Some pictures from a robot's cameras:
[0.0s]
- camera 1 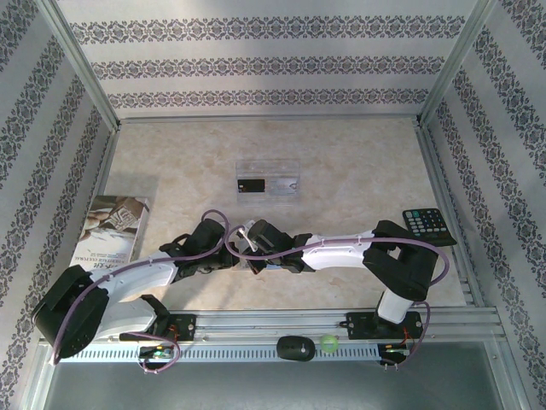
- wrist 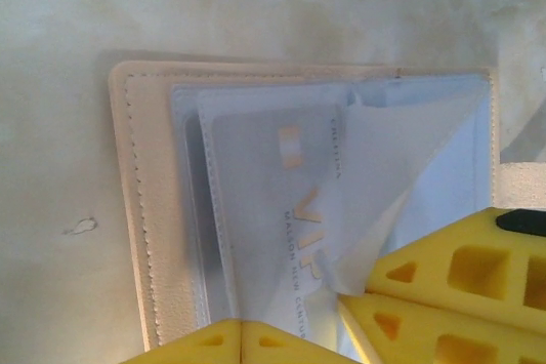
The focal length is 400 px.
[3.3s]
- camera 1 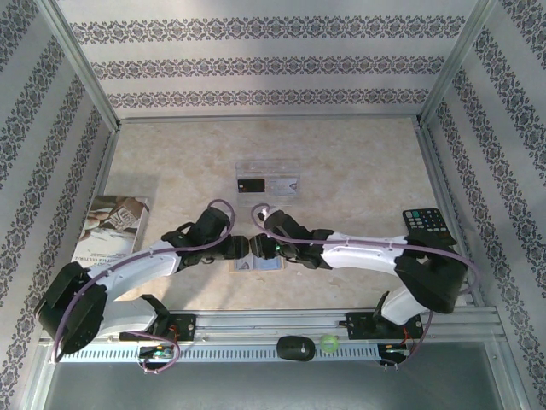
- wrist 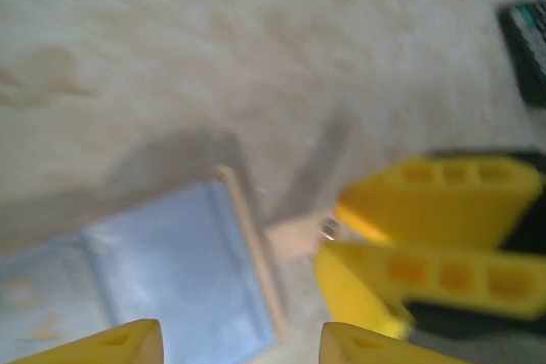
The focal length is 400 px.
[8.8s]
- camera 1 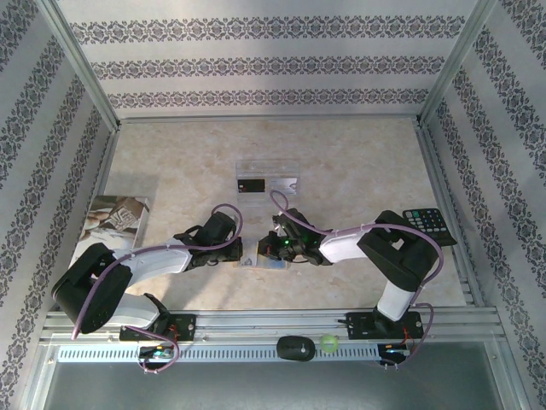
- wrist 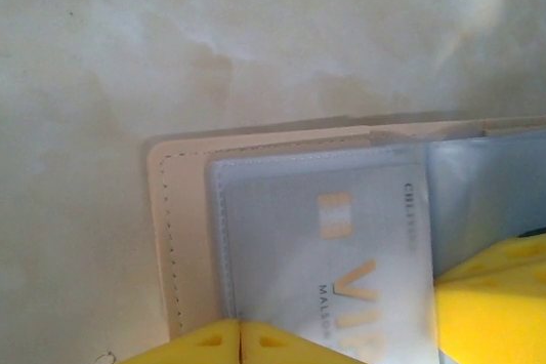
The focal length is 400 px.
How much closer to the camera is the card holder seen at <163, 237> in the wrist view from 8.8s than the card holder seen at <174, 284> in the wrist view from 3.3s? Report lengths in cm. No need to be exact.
10cm
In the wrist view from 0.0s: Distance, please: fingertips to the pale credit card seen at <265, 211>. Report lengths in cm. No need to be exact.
4cm
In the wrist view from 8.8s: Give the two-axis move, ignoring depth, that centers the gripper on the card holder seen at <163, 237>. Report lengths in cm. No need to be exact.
2cm to the left and 2cm up
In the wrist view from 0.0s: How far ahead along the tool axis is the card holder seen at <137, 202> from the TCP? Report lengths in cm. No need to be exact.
2cm
